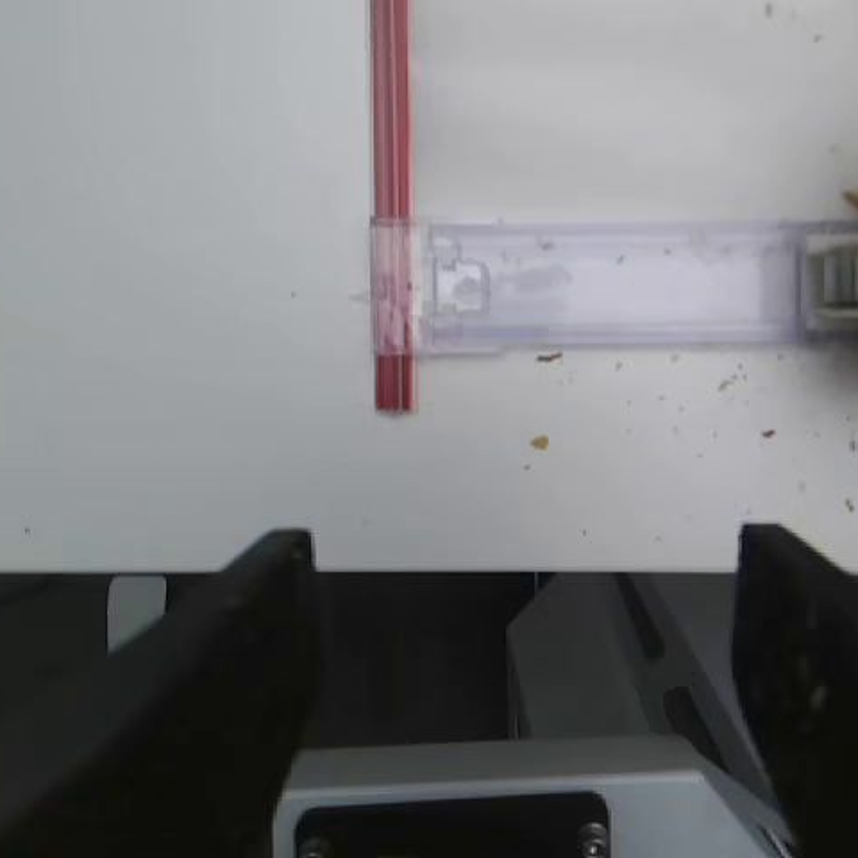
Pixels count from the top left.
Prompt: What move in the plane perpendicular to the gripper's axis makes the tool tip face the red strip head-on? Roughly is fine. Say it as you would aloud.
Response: Left by three centimetres, then up by five centimetres

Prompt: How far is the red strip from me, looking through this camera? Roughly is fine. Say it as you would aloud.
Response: Twenty-five centimetres

